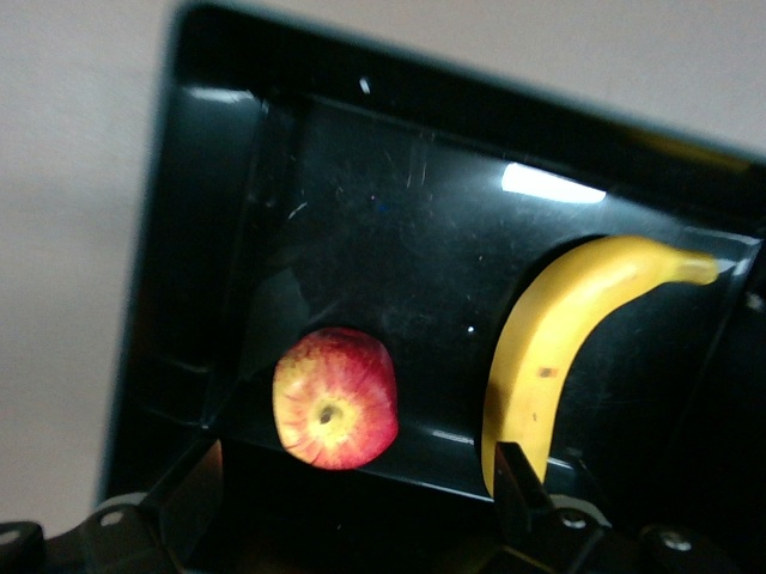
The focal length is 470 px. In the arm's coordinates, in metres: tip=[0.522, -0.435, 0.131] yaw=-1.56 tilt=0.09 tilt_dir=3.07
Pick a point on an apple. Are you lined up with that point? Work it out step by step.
Apple: at (334, 400)
Spot straight below the gripper: (366, 395)
Gap right in the image: about -0.016 m
Gap up in the image: about -0.002 m
Image right, in the arm's axes = (cos(yaw), sin(yaw)) = (cos(-1.56), sin(-1.56)) = (0.011, -1.000)
Image up, in the arm's axes = (-sin(yaw), cos(yaw)) = (1.000, 0.011)
Move = gap right * image right + gap up * image up = -0.016 * (0.011, -1.000) + (-0.002) * (1.000, 0.011) = (-0.002, 0.016) m
Target = tip + move = (0.522, -0.435) + (-0.002, 0.016) = (0.520, -0.419) m
Distance to move = sqrt((-0.002)^2 + 0.016^2) = 0.016 m
Lined up (within 0.02 m)? 0.016 < 0.02, so yes
